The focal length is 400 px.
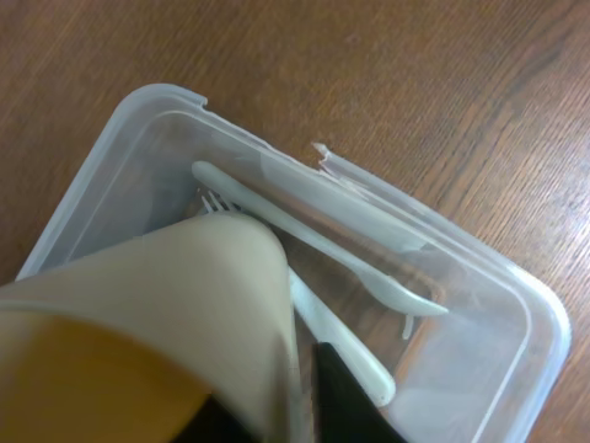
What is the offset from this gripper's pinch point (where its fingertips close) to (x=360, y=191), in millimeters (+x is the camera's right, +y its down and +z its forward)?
(27, -45, 56)

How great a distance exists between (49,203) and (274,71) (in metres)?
0.167

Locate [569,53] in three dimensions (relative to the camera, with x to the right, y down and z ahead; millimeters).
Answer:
(167, -102, 243)

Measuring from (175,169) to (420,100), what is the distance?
15.5 cm

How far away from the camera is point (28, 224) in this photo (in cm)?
25.4

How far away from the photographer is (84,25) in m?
0.260

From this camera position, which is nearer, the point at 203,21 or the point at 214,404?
the point at 214,404

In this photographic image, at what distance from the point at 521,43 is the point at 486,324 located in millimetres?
172

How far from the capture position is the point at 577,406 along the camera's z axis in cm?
23.0

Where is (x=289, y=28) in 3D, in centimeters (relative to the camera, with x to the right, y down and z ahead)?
(-0.4, -12.2, 25.3)

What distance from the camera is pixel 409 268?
23.9 centimetres

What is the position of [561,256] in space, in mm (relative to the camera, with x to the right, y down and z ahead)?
(157, 21, 236)

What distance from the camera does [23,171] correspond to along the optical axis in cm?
25.6

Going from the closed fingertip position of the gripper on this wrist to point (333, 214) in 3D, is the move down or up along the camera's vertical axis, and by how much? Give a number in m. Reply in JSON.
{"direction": "up", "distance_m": 0.038}

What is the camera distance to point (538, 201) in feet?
0.782

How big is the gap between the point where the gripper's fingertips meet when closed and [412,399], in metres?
0.172

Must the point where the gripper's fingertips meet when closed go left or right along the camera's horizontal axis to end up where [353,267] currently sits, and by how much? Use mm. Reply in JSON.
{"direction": "right", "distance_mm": 37}

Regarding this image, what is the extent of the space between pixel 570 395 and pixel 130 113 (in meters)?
0.276

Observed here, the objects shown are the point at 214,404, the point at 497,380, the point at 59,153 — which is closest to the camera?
the point at 214,404

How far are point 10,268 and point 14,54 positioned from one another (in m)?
0.142

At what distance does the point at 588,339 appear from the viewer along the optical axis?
0.761 feet

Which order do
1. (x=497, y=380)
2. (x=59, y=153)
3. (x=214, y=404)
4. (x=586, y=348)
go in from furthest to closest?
(x=59, y=153) → (x=586, y=348) → (x=497, y=380) → (x=214, y=404)

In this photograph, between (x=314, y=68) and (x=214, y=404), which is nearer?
(x=214, y=404)

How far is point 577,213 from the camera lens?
237 mm

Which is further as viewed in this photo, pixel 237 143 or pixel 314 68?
pixel 314 68

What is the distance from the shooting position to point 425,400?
0.234m

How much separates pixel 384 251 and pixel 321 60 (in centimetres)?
12.5
